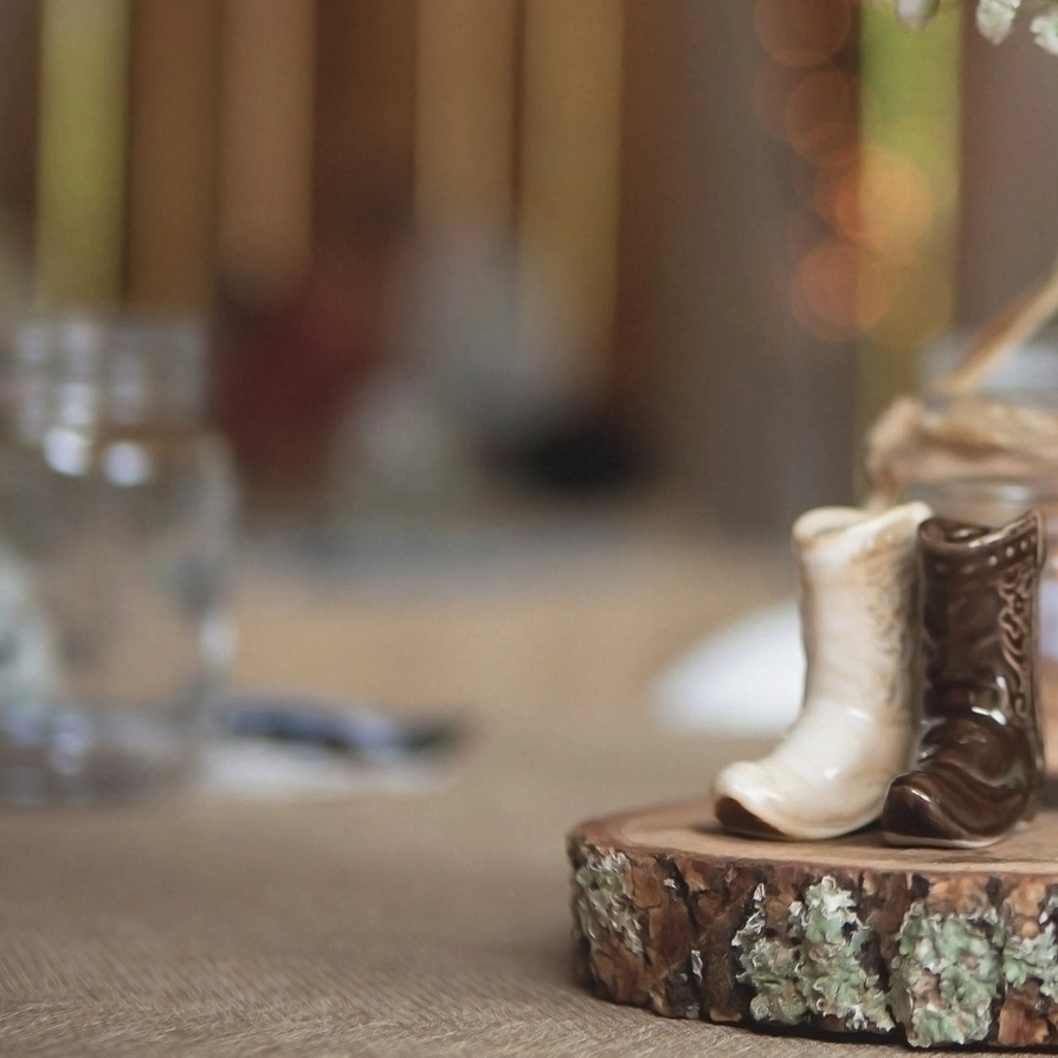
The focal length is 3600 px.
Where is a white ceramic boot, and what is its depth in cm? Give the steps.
Position in the image: (839, 682)
Opposite edges: (799, 838), (884, 511)
Apparent span = sqrt((884 - 799)^2 + (838 - 511)^2) = 338 px
Real span: about 6.3 cm
Depth = focal length * real span / apparent span = 3600 * 6.3 / 338 = 67.1 cm
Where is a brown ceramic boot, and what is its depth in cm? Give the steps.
Position in the image: (974, 689)
Opposite edges: (957, 847), (991, 528)
Apparent span = sqrt((991 - 957)^2 + (847 - 528)^2) = 321 px
Real span: about 5.9 cm
Depth = focal length * real span / apparent span = 3600 * 5.9 / 321 = 66.2 cm
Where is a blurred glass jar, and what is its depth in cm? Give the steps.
Position in the image: (70, 563)
Opposite edges: (46, 800), (94, 317)
Apparent span = sqrt((94 - 46)^2 + (800 - 317)^2) = 485 px
Real span: about 12.2 cm
Depth = focal length * real span / apparent span = 3600 * 12.2 / 485 = 90.6 cm
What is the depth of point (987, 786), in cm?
64.8
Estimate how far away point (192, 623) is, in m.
0.91
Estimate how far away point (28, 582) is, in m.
0.90
